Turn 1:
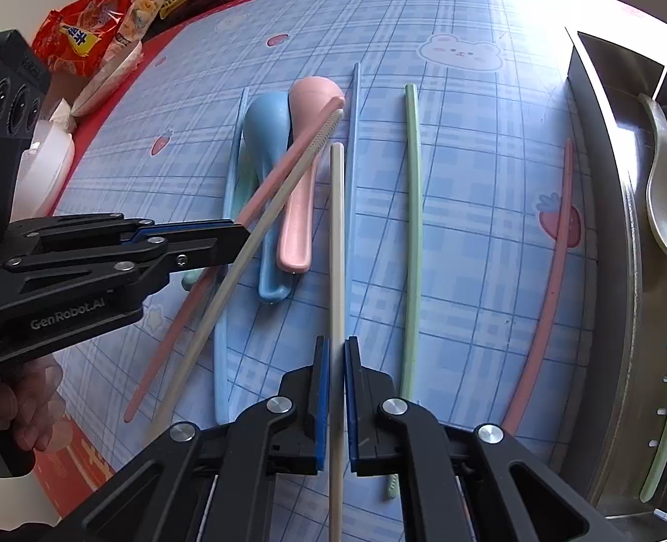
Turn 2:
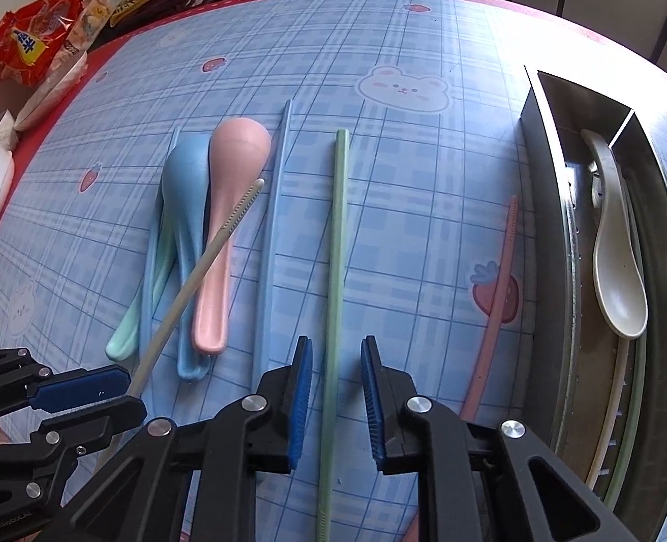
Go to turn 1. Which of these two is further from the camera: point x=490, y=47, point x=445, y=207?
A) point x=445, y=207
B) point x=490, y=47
B
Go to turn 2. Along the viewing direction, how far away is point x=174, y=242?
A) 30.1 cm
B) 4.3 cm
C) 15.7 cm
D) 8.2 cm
C
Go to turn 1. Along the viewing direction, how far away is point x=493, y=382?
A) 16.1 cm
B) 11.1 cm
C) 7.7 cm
B
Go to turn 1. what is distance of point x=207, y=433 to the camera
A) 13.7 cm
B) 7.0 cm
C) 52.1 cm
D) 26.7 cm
B
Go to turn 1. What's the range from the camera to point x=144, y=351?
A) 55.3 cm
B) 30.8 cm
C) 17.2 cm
C
